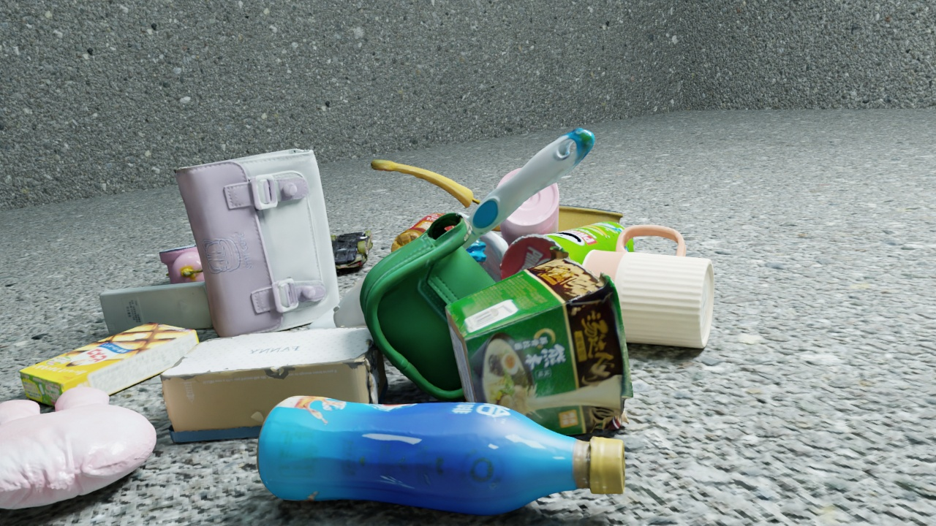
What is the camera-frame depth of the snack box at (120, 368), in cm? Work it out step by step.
Edges: (25, 395), (197, 332)
Real size across the line of sight ≈ 18.3 cm
Size in pixels = √((197 − 25)² + (395 − 332)²) = 183 px
Focal length ≈ 670 px
Depth = focal length × real size ÷ size in pixels = 670 × 18.3 ÷ 183 = 67.0 cm
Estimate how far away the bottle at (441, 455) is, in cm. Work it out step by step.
Edges: (257, 451), (624, 462)
Real size across the line of sight ≈ 22.1 cm
Size in pixels = √((624 − 257)² + (462 − 451)²) = 367 px
Depth = focal length × real size ÷ size in pixels = 670 × 22.1 ÷ 367 = 40.3 cm
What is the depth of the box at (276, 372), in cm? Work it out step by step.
Edges: (163, 398), (385, 370)
Real size across the line of sight ≈ 18.4 cm
Size in pixels = √((385 − 163)² + (398 − 370)²) = 224 px
Depth = focal length × real size ÷ size in pixels = 670 × 18.4 ÷ 224 = 55.0 cm
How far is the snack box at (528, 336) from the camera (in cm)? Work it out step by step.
Edges: (452, 346), (627, 346)
Real size across the line of sight ≈ 12.6 cm
Size in pixels = 627 − 452 = 175 px
Depth = focal length × real size ÷ size in pixels = 670 × 12.6 ÷ 175 = 48.2 cm
